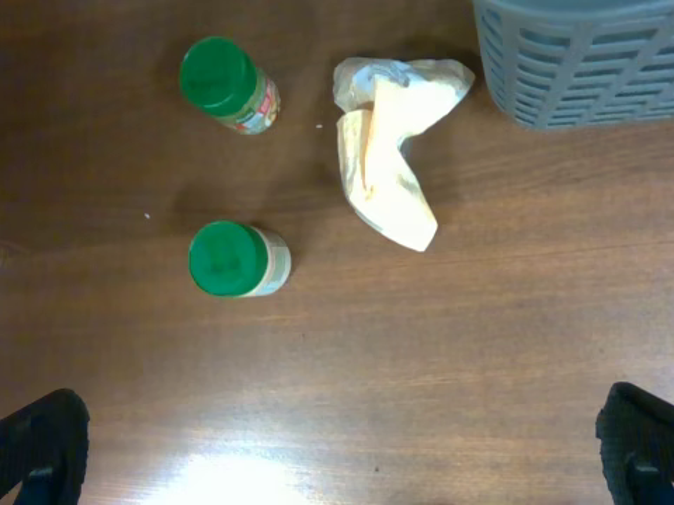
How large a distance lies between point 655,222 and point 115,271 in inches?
21.66

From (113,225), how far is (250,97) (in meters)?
0.238

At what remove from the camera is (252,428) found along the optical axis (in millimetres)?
470

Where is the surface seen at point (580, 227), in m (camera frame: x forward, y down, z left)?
(0.391, -0.022, -0.217)

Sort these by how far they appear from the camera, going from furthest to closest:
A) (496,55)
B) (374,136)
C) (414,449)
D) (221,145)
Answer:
(221,145) > (414,449) > (374,136) > (496,55)

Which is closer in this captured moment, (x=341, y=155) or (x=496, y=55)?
(x=496, y=55)

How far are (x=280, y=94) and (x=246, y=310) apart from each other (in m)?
0.230

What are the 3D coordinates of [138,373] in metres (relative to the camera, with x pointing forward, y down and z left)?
(0.514, 0.133, 0.217)

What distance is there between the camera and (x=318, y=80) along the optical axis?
0.477 meters

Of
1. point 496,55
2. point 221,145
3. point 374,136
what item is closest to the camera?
point 496,55

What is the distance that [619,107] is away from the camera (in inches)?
12.66

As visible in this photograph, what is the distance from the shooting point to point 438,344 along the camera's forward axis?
1.379 feet

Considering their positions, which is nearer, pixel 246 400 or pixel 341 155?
pixel 341 155

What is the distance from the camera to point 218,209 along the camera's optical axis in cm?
50.0

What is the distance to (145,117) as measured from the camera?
1.764 feet

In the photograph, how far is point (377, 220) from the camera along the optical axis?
0.398 metres

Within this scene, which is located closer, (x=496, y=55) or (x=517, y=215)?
(x=496, y=55)

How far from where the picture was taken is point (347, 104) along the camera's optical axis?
422mm

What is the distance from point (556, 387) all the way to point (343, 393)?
19.6 centimetres

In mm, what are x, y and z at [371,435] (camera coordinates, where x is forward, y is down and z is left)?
(433, 175, -33)

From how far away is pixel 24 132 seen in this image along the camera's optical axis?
58.8 centimetres

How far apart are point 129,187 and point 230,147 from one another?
0.132 meters

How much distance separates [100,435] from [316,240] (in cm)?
33.0
